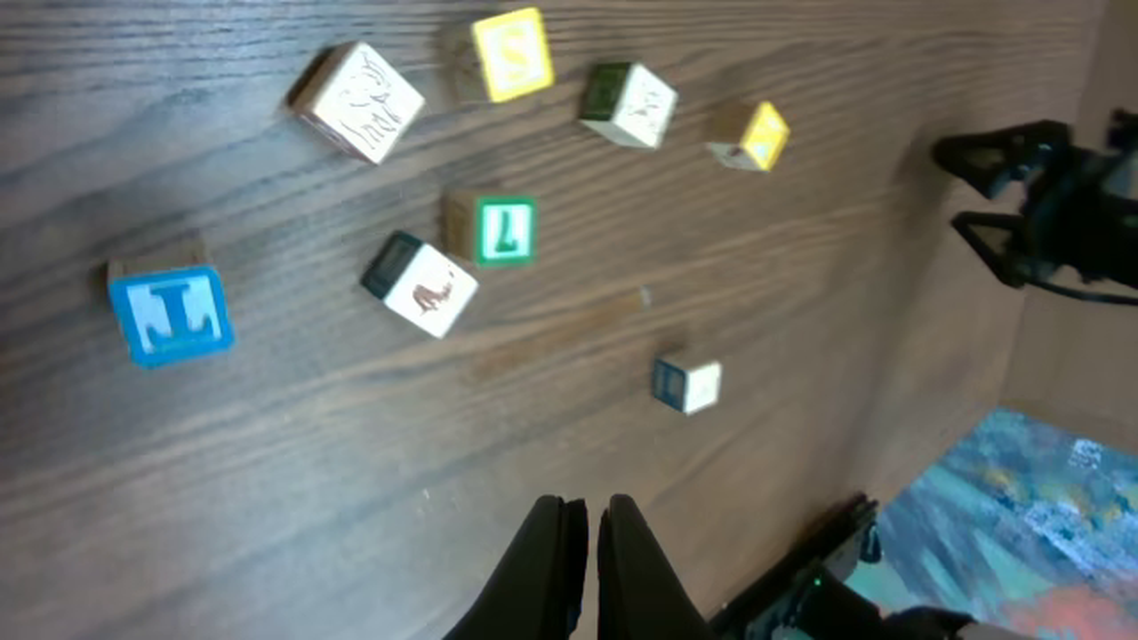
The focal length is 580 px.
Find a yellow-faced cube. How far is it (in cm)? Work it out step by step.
Position in the image: (749, 132)
Endpoints: (708, 136), (788, 136)
Size in the image = 788 − 708 = 80 px
True size ≈ 4.7 cm
Distance = focal length × true size ÷ size in the image = 580 × 4.7 ÷ 80 = 34.1 cm
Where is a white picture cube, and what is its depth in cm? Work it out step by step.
Position in the image: (630, 98)
Endpoints: (586, 90), (671, 118)
Size in the image = √((671 − 586)² + (118 − 90)²) = 89 px
True size ≈ 4.5 cm
Distance = focal length × true size ÷ size in the image = 580 × 4.5 ÷ 89 = 29.3 cm
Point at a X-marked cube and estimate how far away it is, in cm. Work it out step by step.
Position in the image: (358, 100)
Endpoints: (331, 138), (388, 66)
Size in the image = √((388 − 331)² + (138 − 66)²) = 92 px
True size ≈ 3.3 cm
Distance = focal length × true size ÷ size in the image = 580 × 3.3 ÷ 92 = 20.8 cm
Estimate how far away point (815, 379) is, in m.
0.53
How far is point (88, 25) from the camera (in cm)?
17.8
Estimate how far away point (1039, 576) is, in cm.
118.3
